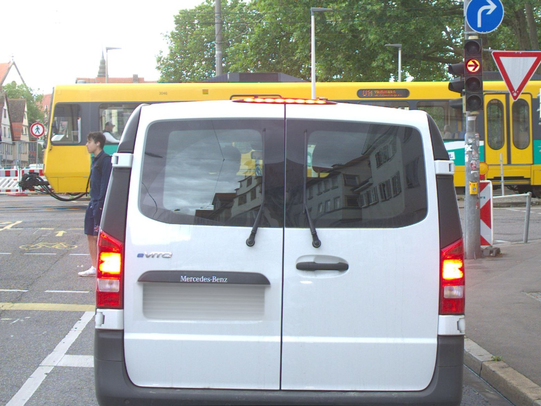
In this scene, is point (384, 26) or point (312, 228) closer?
point (312, 228)

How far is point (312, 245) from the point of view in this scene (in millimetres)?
5453

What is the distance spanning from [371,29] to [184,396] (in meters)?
36.9

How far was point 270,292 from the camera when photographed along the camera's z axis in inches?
213

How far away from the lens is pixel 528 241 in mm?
22220

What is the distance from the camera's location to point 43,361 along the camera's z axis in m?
9.06

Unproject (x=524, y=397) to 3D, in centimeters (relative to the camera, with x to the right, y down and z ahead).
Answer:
(166, 126, 759)

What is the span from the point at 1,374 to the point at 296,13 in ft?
126

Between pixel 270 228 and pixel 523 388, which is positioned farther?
pixel 523 388

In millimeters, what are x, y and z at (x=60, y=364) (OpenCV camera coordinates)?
(-1620, 1238, 8913)

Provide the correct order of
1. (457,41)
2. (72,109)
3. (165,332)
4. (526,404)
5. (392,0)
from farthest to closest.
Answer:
(457,41), (392,0), (72,109), (526,404), (165,332)

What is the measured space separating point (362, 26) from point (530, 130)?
428 inches

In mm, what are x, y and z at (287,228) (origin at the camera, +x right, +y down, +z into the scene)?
(81, 118, 5390)

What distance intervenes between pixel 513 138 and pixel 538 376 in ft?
92.2

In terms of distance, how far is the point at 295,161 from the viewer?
18.0 ft

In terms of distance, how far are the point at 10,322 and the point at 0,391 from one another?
3.17 m

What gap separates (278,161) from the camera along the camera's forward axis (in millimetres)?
5475

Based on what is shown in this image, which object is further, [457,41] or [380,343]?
[457,41]

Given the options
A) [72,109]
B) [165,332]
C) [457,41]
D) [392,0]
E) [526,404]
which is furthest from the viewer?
[457,41]

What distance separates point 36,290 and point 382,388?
28.4ft

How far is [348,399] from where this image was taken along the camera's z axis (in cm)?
547

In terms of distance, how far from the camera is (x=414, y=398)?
18.1ft

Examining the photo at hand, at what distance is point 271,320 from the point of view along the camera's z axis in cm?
541
